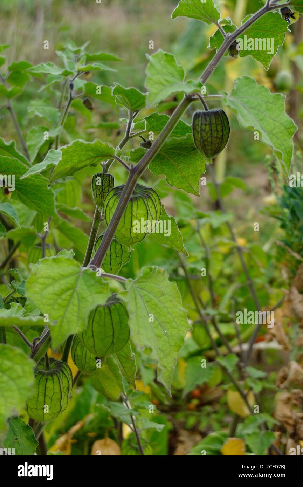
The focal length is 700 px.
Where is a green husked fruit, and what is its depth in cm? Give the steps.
Location: (107, 328)
Opposite edges: (95, 356), (119, 299)
Size in pixels = sqrt((119 - 95)^2 + (356 - 299)^2) = 62 px
True size ≈ 3.6 cm
Distance from the camera = focal length * true size / size in pixels = 700 * 3.6 / 62 = 40.6 cm
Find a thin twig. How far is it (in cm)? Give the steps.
Location: (134, 425)
Opposite edges: (123, 394), (143, 455)
Size in pixels = sqrt((143 - 123)^2 + (455 - 394)^2) = 64 px
True size ≈ 5.5 cm
Distance from the camera = focal length * true size / size in pixels = 700 * 5.5 / 64 = 60.2 cm
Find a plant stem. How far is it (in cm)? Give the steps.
Location: (134, 178)
Opposite edges: (90, 263), (185, 97)
Size in pixels = sqrt((185 - 90)^2 + (263 - 97)^2) = 191 px
True size ≈ 11.2 cm
Distance from the camera = focal length * true size / size in pixels = 700 * 11.2 / 191 = 41.0 cm
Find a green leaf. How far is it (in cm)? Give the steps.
Location: (163, 317)
Opposite edges: (146, 267), (169, 389)
Size in pixels = sqrt((169 - 146)^2 + (389 - 267)^2) = 124 px
True size ≈ 7.2 cm
Distance from the camera = focal length * true size / size in pixels = 700 * 7.2 / 124 = 40.6 cm
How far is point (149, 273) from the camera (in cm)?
41.8
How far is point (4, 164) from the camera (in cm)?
48.6
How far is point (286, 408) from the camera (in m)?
0.728
